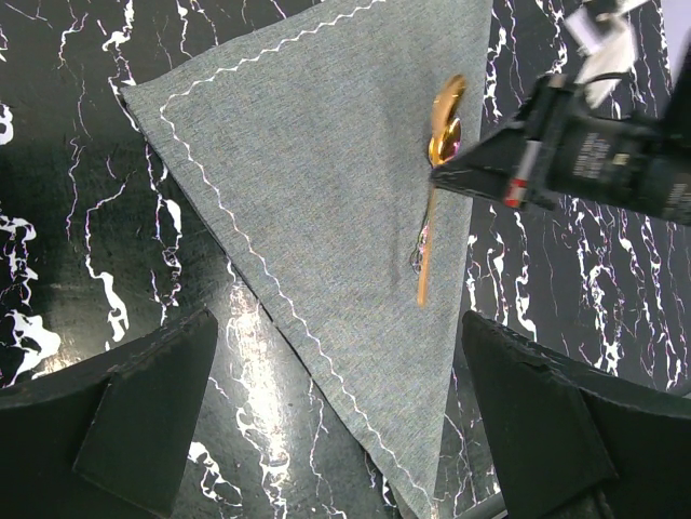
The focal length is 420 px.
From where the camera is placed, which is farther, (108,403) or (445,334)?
(445,334)

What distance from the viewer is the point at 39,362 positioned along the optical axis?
295 mm

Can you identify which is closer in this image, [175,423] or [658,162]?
[175,423]

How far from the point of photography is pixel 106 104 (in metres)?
0.32

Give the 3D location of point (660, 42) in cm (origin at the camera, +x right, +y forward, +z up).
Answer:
(48.1, 64.1, 33.9)

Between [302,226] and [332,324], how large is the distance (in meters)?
0.09

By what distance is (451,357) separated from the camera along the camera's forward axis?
0.45 m

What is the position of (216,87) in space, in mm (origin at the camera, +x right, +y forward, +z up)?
(-108, 348, 146)

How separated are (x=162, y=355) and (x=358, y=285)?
0.31 meters

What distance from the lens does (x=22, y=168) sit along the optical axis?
29.3 cm

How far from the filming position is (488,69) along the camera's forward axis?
0.48m

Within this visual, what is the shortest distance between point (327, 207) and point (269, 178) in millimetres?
59

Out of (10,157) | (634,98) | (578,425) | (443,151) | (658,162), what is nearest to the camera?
(578,425)

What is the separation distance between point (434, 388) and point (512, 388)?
349 millimetres

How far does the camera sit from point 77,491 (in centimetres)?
7.1

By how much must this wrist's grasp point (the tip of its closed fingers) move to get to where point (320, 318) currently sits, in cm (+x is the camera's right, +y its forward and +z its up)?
(-2.3, 23.6, -3.1)

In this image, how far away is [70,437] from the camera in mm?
68

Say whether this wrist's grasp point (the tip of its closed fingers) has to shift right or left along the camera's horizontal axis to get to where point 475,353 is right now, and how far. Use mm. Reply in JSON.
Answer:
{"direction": "right", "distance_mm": 44}

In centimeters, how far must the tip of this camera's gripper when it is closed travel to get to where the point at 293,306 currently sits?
23.0

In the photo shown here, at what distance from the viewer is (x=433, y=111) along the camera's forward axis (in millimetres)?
438

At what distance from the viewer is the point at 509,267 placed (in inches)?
19.34

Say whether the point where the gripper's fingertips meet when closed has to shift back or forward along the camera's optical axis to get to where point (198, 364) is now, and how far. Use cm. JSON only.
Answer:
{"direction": "back", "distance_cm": 2.2}

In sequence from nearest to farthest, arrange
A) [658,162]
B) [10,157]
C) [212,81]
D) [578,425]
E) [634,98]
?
[578,425]
[658,162]
[10,157]
[212,81]
[634,98]

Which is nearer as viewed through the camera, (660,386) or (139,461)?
(139,461)

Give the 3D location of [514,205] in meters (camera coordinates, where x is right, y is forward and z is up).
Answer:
(0.125, 0.314, 0.043)

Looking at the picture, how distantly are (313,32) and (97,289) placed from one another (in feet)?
0.95
